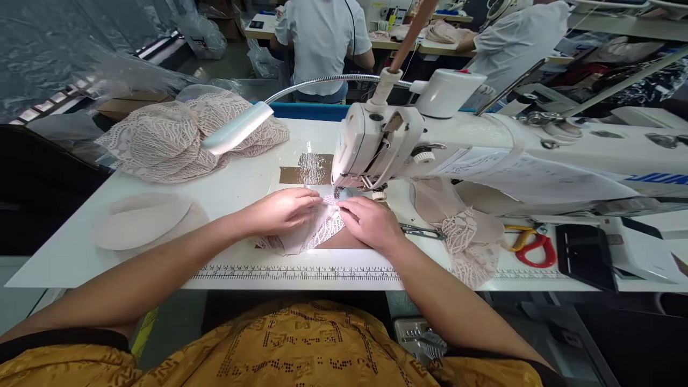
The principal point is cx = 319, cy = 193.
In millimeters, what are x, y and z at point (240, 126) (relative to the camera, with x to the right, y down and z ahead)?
(-63, -71, 133)

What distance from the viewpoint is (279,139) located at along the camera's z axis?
402 millimetres

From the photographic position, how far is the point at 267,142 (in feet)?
1.26

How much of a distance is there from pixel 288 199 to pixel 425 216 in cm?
27.2

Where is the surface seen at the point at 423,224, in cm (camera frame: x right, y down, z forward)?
(20.4, 8.0, 32.5)

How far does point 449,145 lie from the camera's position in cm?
15.3

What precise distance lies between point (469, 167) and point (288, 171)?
0.30 m

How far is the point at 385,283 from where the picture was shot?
0.844 ft

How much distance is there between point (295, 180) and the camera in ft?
1.20

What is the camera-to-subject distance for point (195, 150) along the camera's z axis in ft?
1.03

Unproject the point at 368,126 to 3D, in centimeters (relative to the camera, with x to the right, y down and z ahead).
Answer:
(4.3, -7.8, 14.7)

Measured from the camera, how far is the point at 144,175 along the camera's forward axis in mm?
311

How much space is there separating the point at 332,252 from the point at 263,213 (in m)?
0.15

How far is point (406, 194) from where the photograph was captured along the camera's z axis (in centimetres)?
36.1

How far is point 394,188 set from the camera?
37.1 centimetres

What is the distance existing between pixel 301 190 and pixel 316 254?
0.14m

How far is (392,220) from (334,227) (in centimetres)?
10.1
